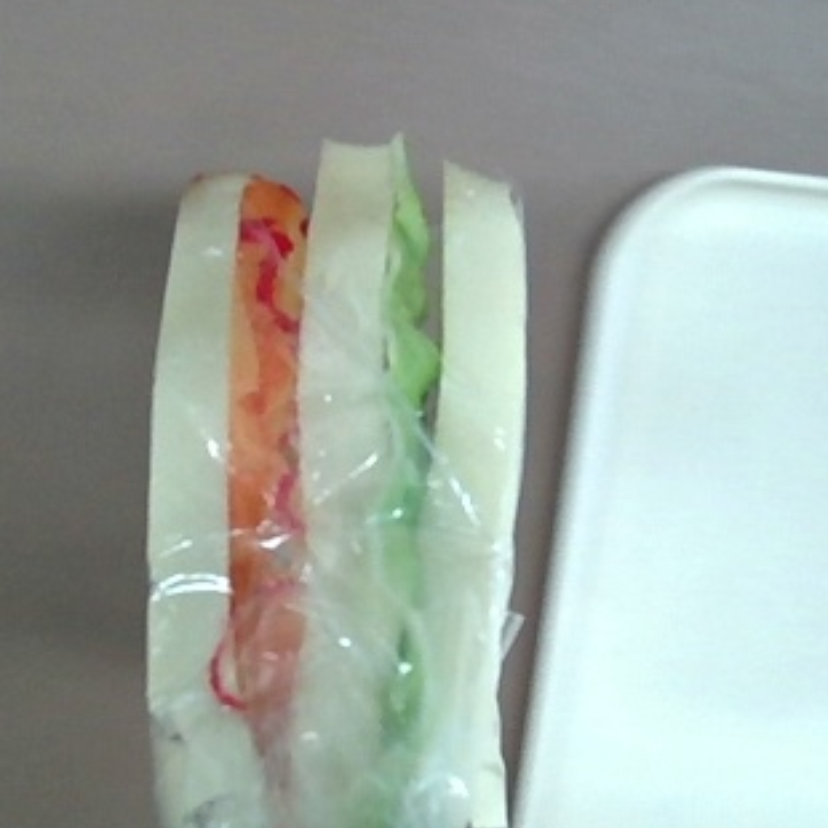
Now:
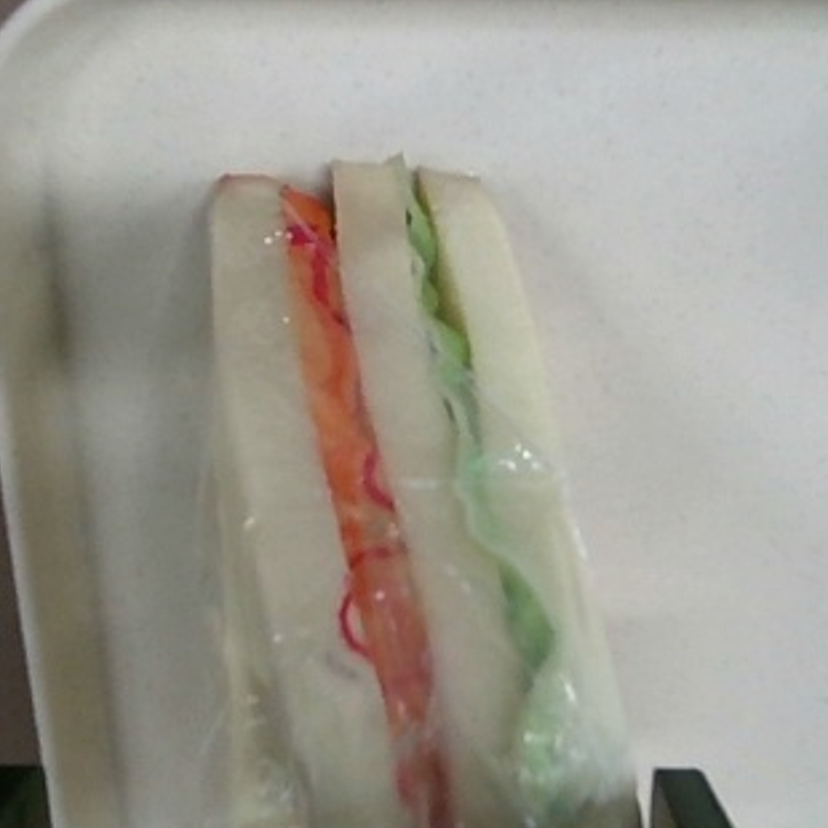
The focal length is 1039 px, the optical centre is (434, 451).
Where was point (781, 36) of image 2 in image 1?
out of view
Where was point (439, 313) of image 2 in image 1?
moved
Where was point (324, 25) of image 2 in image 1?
out of view
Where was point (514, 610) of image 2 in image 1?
moved
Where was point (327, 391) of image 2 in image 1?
moved
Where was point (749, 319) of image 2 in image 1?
out of view
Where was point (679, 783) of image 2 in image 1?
on the gripper
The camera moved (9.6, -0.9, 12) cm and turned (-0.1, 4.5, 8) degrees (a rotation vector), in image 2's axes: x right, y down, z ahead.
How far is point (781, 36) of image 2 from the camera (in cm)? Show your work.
Same point in image 1: out of view, so can't triangulate
Depth ≈ 18.4 cm
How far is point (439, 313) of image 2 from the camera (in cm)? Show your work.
Same point in image 1: it moved, so can't triangulate
Depth ≈ 16.6 cm
